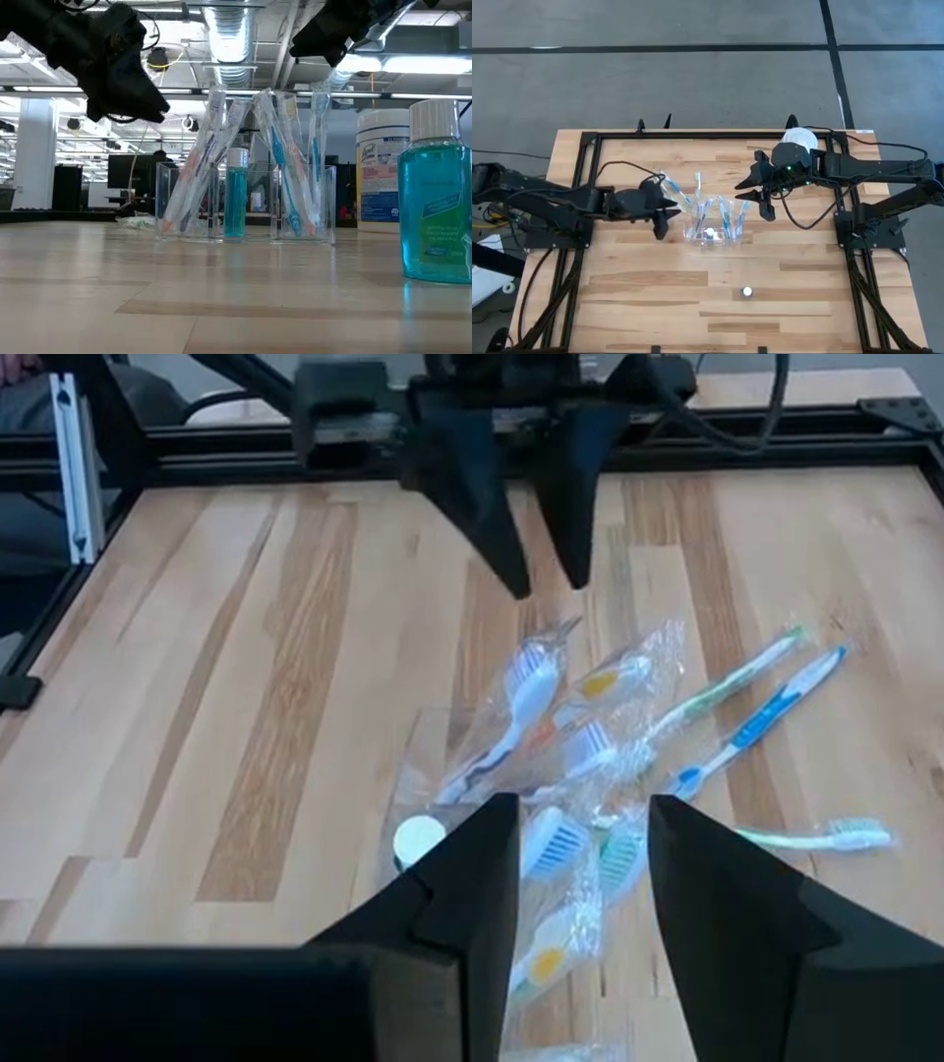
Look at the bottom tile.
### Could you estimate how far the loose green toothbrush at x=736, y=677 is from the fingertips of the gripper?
34.9cm

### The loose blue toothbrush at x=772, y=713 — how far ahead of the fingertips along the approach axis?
28.4cm

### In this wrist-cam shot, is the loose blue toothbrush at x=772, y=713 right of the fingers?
Yes

